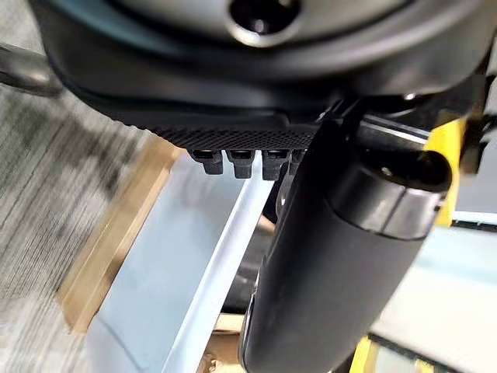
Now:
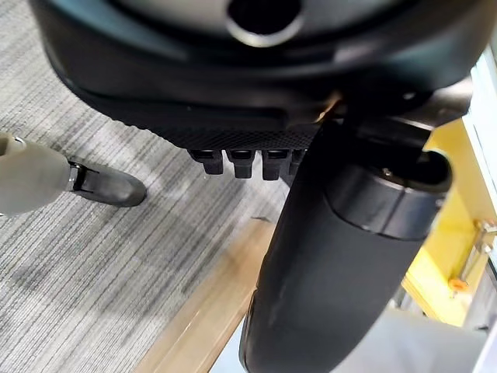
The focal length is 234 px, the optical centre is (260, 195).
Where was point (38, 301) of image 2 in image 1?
out of view
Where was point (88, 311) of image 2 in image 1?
out of view
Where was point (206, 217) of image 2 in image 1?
hidden
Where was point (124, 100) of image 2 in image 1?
on the gripper
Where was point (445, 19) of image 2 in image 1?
on the gripper
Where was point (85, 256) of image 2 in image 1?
out of view
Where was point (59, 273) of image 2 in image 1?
out of view
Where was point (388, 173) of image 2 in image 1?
on the gripper
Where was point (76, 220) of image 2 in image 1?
out of view
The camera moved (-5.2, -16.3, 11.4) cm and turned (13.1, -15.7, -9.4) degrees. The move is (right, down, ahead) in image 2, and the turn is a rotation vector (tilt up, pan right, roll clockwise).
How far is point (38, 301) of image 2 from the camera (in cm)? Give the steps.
Match in image 1: out of view, so can't triangulate
Depth ≈ 42.7 cm
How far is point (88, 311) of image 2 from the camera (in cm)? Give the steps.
Match in image 1: out of view, so can't triangulate
Depth ≈ 46.0 cm
